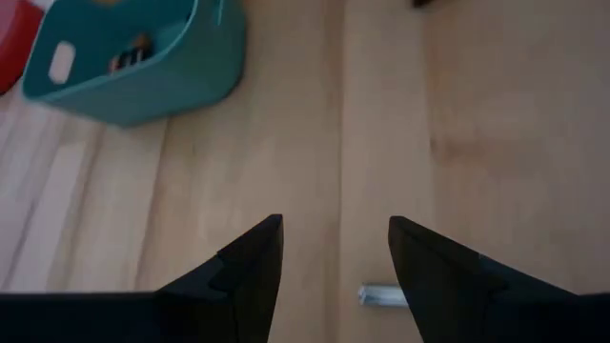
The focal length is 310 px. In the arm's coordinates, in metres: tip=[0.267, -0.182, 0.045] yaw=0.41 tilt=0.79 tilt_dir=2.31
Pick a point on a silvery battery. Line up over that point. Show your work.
Silvery battery: pixel (382, 295)
Where the gripper would land: (361, 250)
Gap right in the picture ≈ 0.009 m
Gap up in the picture ≈ -0.022 m
Picture right, in the arm's axes = (cos(yaw), sin(yaw)) = (cos(0.41), sin(0.41)) = (0.917, 0.399)
Picture up, in the arm's axes = (-sin(yaw), cos(yaw)) = (-0.399, 0.917)
Move = gap right × picture right + gap up × picture up = 0.009 × (0.917, 0.399) + (-0.022) × (-0.399, 0.917) = (0.017, -0.017) m
Target = tip + move = (0.267, -0.182) + (0.017, -0.017) = (0.284, -0.199) m
Length of the move = √(0.017² + (-0.017)²) = 0.024 m
Lined up already (within 0.02 m)? 0.024 ≥ 0.02, so no
